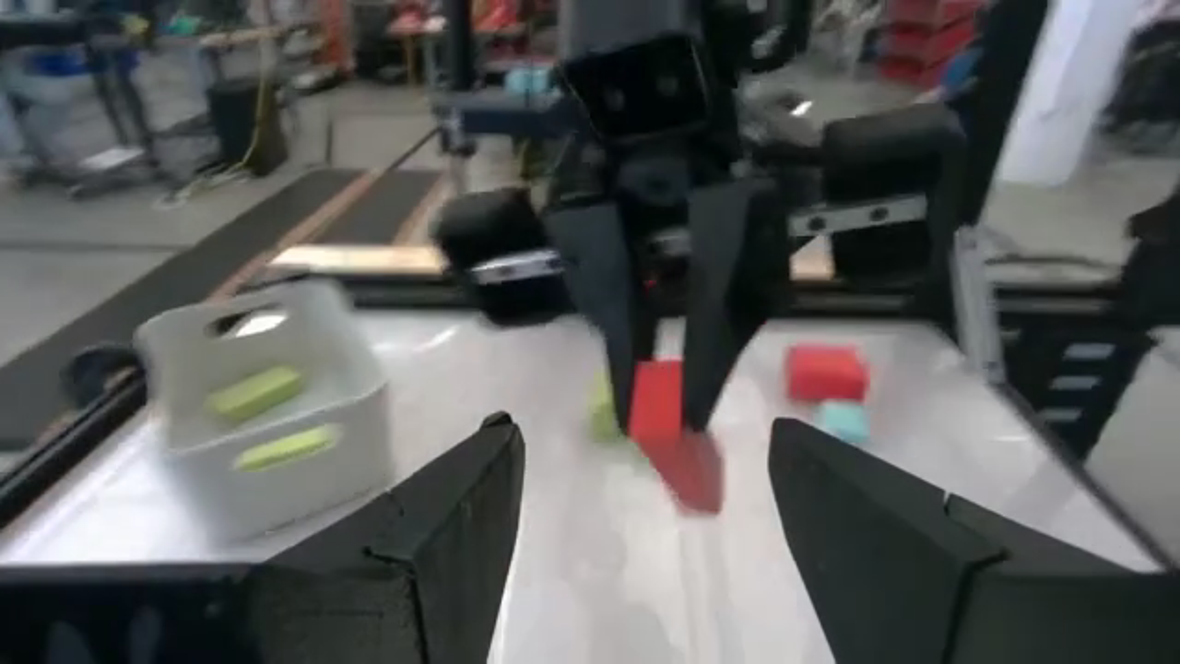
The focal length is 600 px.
Q: Based on the photo, is the red block at pixel 825,367 narrow enough to grip with fingers that open to 10 cm?
Options: Yes | No
A: Yes
Q: Taking the yellow-green block at pixel 305,443 as the fixed target, in which direction, right or left, must the red block at pixel 825,367 travel within the frame?
Options: left | right
A: left
